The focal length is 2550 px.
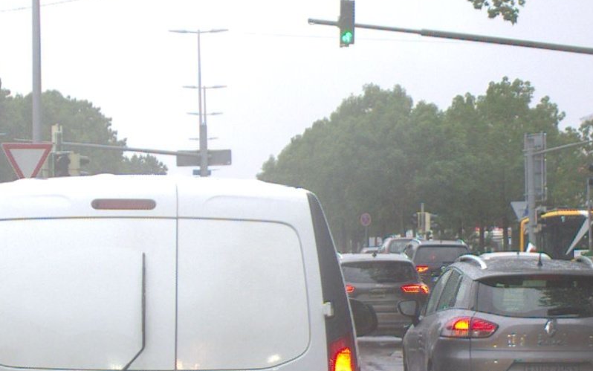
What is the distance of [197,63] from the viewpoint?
8.91 metres

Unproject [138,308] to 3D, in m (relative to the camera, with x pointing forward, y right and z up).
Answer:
(8.86, -0.55, -0.43)

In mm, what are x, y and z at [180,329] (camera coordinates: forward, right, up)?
(8835, -404, -499)

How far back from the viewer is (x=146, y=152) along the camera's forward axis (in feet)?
29.1

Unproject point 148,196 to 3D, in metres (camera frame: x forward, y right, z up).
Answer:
(8.96, -0.52, -0.04)

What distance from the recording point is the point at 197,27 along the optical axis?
8.86 meters

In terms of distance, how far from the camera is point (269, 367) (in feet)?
29.0

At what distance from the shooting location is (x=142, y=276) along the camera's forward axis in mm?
8870

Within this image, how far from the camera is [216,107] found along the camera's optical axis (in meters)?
8.87

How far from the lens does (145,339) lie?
8.84m

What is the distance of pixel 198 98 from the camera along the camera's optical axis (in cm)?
892

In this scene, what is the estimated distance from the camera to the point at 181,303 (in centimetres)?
885
